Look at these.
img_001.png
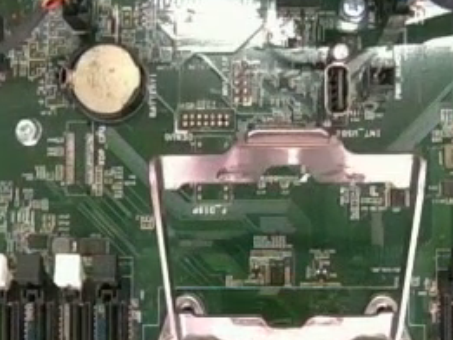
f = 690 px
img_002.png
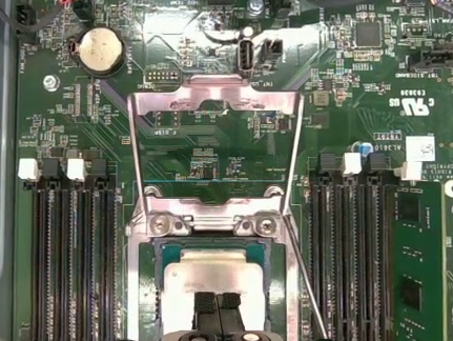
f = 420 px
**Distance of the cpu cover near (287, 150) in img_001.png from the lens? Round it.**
Approximately 7 in.

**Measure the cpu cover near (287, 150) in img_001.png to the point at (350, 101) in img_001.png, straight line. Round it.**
Approximately 1 in.

